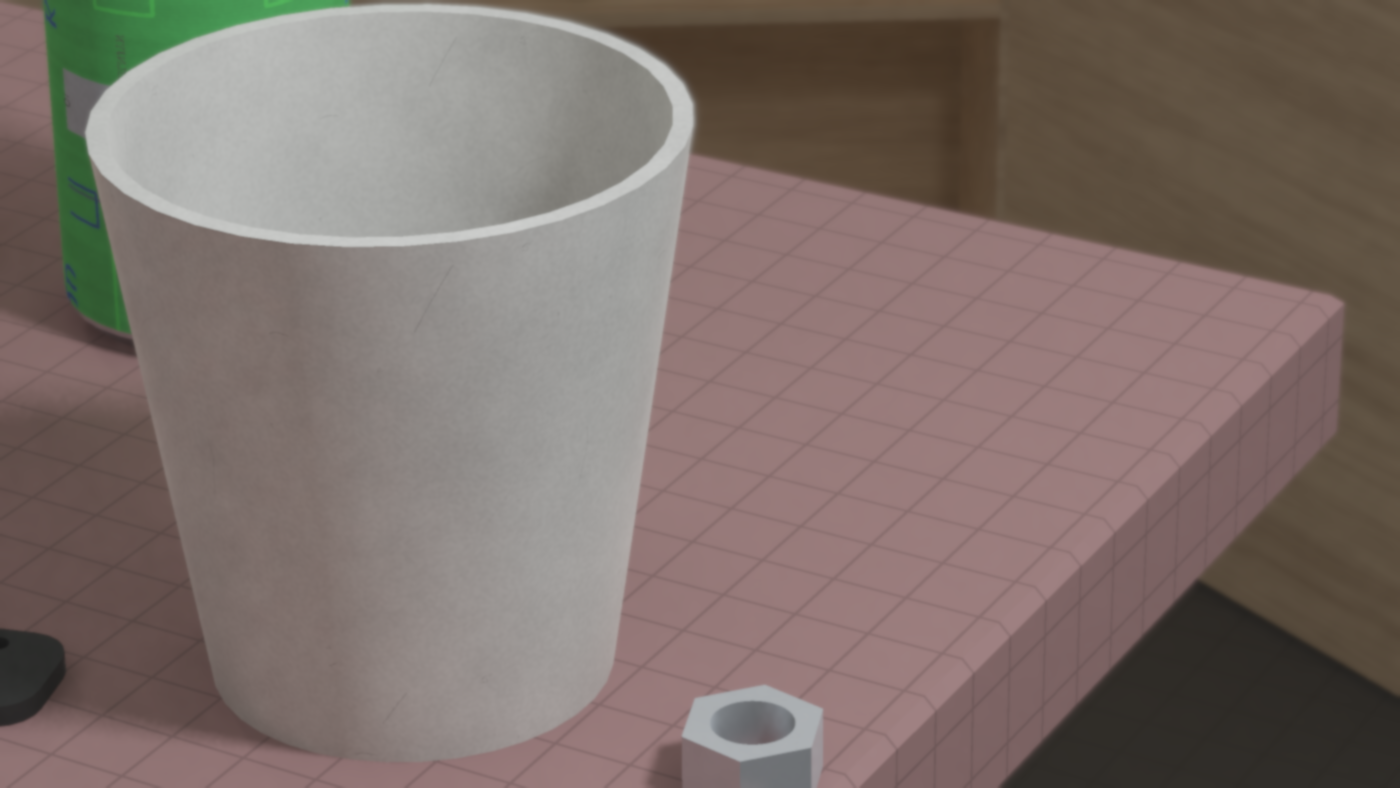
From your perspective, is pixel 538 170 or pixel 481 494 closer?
pixel 481 494

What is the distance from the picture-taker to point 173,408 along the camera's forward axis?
26.55 inches

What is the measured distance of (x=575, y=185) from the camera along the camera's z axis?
2.342 feet

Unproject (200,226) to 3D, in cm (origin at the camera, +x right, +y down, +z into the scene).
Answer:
(-7.0, -2.3, 64.6)

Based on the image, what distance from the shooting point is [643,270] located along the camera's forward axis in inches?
26.30

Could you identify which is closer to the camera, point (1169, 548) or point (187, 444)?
point (187, 444)

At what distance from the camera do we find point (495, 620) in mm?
681

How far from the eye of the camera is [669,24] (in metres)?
2.528

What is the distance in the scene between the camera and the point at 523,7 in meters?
2.531

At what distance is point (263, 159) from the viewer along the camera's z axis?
71.6cm

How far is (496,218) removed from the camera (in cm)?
72.4

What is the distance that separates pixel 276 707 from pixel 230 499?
3.8cm

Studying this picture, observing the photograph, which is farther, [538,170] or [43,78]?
[43,78]

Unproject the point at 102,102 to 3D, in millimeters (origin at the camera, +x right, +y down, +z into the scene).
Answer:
(-88, -43, 685)

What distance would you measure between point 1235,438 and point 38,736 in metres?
0.221

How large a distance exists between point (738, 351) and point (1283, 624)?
5.577 feet

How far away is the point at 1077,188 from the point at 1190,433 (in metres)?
1.747
